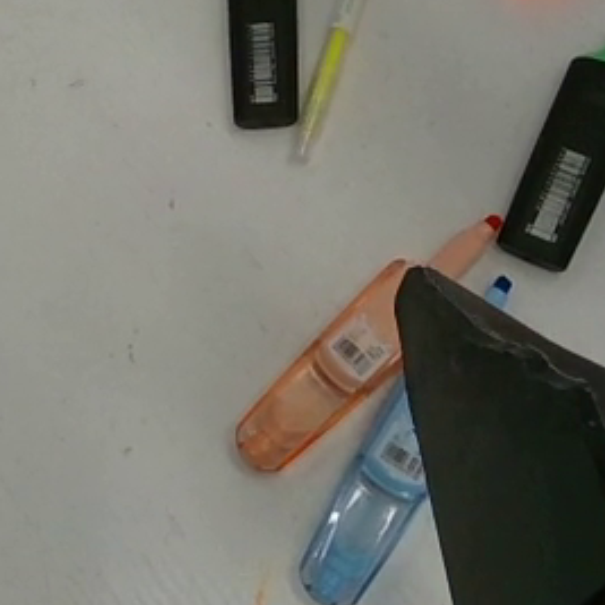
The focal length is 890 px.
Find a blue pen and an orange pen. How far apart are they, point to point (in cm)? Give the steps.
Blue pen: pixel (379, 499), depth ≈ 27.1 cm
Orange pen: pixel (354, 356), depth ≈ 28.7 cm
Difference across the image ≈ 4.1 cm
Depth difference = 28.7 - 27.1 = 1.6 cm
Straight-line distance = √(difference across the image² + depth difference²) = √(4.1² + 1.6²) = 4.4 cm
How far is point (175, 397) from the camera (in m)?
0.306
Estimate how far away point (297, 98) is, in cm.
32.9
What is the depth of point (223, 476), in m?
0.294
